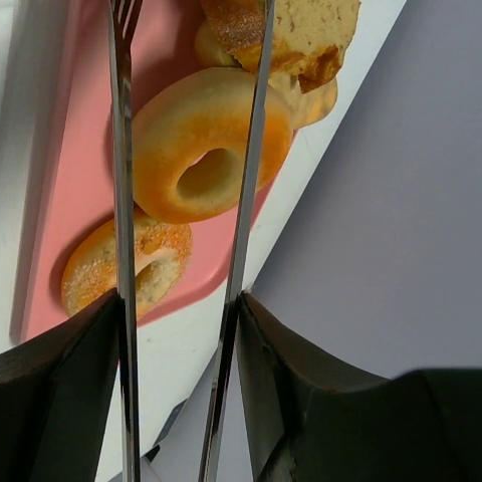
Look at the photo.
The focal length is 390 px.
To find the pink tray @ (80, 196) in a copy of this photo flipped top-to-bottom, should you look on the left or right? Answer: Left.
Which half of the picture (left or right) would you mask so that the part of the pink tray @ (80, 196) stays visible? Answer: Right.
